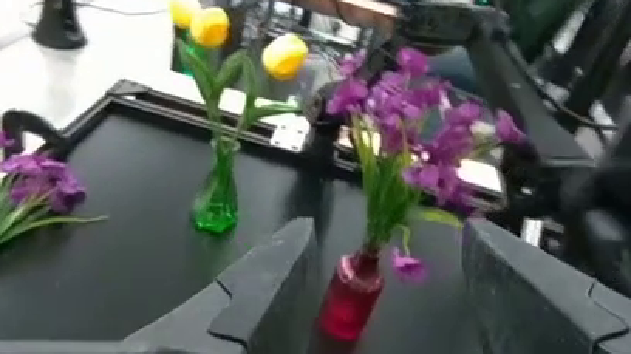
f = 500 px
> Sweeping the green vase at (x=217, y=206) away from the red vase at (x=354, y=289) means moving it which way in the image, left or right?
left
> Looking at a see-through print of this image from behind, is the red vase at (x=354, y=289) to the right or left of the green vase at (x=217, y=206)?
left
